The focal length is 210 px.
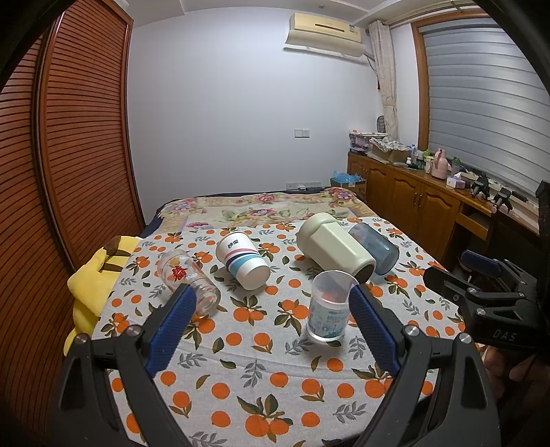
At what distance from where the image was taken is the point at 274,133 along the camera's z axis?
6.889 feet

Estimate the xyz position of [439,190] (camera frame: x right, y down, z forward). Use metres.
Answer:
(1.187, -0.270, 1.154)

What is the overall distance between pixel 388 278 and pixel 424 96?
2133 mm

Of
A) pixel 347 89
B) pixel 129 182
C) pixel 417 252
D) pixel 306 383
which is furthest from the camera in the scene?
pixel 347 89

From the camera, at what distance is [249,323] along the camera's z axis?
0.275 meters

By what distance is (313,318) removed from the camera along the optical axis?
236 millimetres

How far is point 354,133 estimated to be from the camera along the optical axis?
211.1 cm

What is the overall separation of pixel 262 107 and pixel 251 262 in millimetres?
2090

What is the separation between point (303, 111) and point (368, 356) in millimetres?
2332

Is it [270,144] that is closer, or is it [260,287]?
[260,287]

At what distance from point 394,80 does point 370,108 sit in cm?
55.0

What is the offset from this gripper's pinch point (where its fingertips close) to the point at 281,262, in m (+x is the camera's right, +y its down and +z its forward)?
(0.015, 0.030, 0.274)

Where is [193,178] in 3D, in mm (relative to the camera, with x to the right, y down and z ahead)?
(-872, -538, 2128)

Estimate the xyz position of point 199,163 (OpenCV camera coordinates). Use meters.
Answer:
(-0.786, -0.685, 2.076)

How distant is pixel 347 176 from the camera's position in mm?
2110

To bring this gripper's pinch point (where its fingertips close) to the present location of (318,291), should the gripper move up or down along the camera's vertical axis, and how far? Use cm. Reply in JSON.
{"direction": "down", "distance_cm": 3.7}

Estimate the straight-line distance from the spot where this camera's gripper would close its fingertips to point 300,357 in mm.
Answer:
160

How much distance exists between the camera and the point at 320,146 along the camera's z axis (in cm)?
226.3

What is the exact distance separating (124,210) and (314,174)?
2009 mm

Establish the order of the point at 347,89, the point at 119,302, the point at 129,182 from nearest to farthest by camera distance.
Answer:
the point at 119,302, the point at 129,182, the point at 347,89

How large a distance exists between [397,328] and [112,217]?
1178 millimetres

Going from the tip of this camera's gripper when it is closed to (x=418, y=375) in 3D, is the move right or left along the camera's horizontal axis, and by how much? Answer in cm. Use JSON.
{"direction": "right", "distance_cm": 4.9}

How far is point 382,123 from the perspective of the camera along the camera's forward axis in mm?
2109

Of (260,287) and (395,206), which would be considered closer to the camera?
(260,287)

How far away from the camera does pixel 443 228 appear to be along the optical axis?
1147mm

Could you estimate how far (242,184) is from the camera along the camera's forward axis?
2287mm

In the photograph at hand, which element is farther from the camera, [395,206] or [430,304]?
[395,206]
